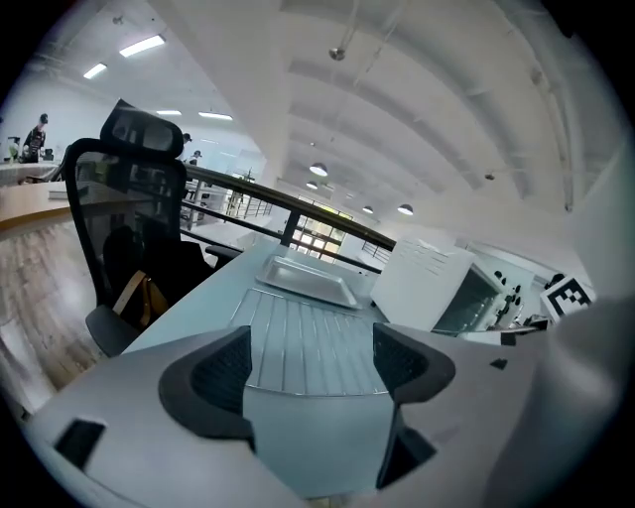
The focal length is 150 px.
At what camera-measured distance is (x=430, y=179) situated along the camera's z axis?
11.443 ft

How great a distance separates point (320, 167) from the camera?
365.6 cm

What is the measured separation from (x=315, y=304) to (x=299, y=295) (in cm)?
4.8

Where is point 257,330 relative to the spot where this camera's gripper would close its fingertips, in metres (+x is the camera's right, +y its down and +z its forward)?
(-0.107, 0.077, 0.119)

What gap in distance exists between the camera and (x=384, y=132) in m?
2.809

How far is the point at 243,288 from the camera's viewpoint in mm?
320

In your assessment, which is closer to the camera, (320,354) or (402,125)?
(320,354)

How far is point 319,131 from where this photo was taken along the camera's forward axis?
3444mm

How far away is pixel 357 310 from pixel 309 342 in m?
0.227

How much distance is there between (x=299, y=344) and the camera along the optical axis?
236 millimetres

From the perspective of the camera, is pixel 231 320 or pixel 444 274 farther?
pixel 444 274

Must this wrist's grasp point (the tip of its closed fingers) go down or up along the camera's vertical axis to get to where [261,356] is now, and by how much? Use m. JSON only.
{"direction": "down", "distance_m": 0.096}

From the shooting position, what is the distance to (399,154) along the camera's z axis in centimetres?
324.5

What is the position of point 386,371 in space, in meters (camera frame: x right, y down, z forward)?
(0.039, 0.065, 0.066)

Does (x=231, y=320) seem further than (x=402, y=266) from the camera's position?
No

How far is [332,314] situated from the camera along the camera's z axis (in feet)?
1.195

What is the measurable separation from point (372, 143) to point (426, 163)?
1522mm

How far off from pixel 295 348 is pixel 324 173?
167.33 inches

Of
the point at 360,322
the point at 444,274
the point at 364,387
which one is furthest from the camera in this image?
the point at 360,322

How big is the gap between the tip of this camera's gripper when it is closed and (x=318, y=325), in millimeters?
216

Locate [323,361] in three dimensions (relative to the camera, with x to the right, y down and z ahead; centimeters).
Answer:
(1.3, 17.9, 21.8)

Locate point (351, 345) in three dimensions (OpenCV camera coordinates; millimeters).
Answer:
(73, 187, 275)

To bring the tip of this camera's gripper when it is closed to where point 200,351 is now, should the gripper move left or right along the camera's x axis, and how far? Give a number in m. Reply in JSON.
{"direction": "left", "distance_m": 0.051}

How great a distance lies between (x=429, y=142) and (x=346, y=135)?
2.060 meters

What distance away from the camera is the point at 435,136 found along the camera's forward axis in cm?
222.2

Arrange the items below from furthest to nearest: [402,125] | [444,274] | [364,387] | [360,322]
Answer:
[402,125] > [360,322] > [444,274] > [364,387]

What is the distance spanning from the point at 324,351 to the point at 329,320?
0.313 feet
